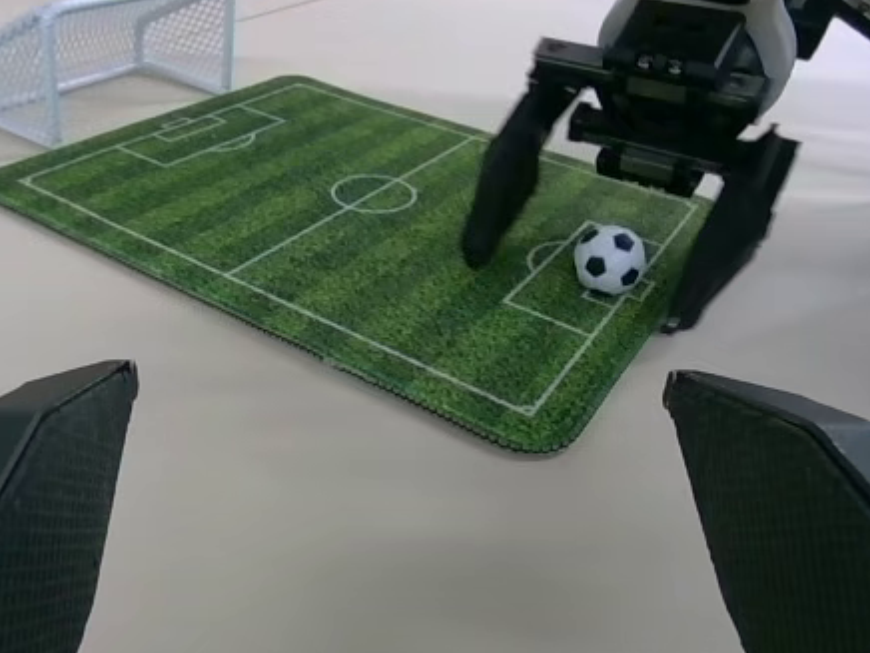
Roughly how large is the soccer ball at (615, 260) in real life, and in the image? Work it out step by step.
Physical size ≈ 2.2 cm
Edges: (575, 260), (645, 260)
Apparent size = 645 - 575 = 70 px
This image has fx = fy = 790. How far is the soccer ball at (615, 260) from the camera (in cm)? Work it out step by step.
Depth = focal length * physical size / apparent size = 790 * 2.2 / 70 = 24.8 cm
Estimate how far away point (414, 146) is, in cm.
35.0
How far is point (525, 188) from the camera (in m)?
0.273
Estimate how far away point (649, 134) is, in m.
0.264
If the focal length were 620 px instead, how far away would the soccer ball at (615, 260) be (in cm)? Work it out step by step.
Depth = focal length * physical size / apparent size = 620 * 2.2 / 70 = 19.5 cm
